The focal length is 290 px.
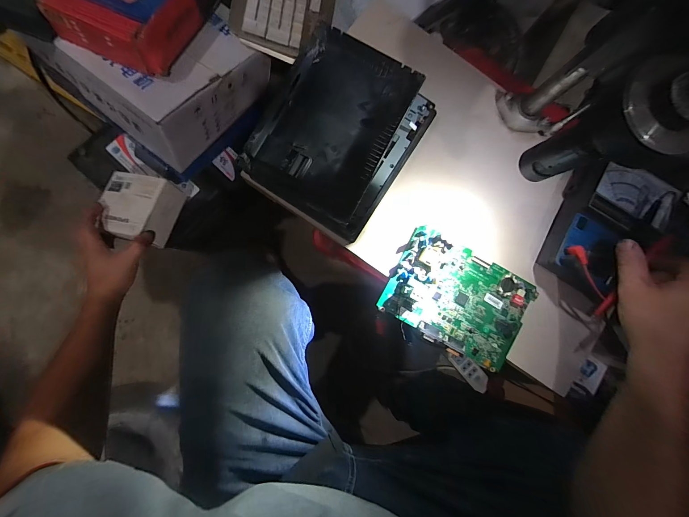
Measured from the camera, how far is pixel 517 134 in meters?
0.398

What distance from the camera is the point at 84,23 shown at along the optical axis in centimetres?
37.5

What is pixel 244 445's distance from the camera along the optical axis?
34.2cm

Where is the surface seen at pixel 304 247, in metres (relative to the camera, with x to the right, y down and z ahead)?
(-0.115, -0.032, 0.835)

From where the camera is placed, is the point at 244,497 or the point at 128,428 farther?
the point at 128,428

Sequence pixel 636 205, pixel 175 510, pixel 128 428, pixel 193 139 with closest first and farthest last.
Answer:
pixel 175 510 < pixel 636 205 < pixel 193 139 < pixel 128 428

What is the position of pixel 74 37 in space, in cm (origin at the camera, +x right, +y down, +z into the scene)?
(-36.2, -29.6, 39.3)

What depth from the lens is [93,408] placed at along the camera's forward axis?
37.8 centimetres

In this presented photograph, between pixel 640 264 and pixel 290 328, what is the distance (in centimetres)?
38.1

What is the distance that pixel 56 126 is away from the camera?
0.763 metres

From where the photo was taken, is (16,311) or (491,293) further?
(16,311)

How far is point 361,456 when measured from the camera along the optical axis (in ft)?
1.448

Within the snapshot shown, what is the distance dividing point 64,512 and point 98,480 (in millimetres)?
30

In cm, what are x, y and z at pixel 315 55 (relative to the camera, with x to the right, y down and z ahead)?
(-3.3, -23.4, 33.8)

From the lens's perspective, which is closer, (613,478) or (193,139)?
(613,478)

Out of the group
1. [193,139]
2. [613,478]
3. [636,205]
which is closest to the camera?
[613,478]

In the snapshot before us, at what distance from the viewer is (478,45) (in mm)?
739

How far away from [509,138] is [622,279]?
0.705ft

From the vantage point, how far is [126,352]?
755 millimetres

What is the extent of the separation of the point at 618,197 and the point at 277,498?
53.2 centimetres

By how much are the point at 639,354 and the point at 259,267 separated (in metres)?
0.827

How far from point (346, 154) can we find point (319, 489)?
16.04 inches

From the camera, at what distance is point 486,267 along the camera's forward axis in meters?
0.369
